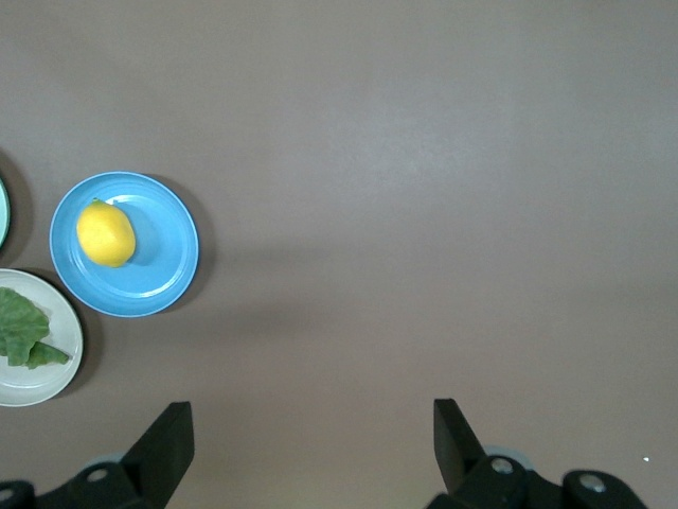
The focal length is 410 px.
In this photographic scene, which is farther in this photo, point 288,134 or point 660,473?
point 660,473

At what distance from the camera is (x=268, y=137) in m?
0.555

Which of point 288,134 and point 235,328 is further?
point 235,328

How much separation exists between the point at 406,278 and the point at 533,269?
0.184 m

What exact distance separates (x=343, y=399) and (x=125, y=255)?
1.196 ft

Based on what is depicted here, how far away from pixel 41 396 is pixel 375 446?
0.486m

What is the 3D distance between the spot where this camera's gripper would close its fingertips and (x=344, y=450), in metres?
0.514

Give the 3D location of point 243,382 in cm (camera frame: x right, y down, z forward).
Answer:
(-14.5, 18.5, 60.2)

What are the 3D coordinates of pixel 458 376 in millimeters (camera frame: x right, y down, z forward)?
(173, 179, 608)

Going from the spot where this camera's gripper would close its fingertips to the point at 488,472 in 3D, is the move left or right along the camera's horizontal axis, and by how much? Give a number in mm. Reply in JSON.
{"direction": "right", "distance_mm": 48}

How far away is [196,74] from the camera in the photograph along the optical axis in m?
0.541

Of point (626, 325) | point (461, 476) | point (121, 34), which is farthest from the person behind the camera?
point (626, 325)

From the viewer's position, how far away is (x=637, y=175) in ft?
1.874

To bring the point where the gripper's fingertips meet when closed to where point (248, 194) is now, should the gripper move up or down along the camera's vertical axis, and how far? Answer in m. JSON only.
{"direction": "up", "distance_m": 0.145}

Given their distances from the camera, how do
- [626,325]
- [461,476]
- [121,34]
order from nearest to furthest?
[461,476]
[121,34]
[626,325]

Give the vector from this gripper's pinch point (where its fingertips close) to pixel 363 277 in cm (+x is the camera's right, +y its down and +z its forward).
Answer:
(4.2, -3.0, 42.1)

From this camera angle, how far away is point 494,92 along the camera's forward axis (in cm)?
55.2

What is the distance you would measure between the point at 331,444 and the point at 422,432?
139 mm

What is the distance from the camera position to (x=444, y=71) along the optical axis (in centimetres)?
54.7

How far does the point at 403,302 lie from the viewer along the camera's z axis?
590mm

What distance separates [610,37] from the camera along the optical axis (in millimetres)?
544

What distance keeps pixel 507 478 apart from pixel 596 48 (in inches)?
24.99

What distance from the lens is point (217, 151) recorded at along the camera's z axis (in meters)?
0.556

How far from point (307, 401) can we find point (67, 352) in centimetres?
34.8

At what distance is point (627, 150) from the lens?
0.566 metres

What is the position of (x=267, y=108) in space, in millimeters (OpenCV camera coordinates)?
(-100, -198, 549)

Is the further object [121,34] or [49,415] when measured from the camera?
[49,415]
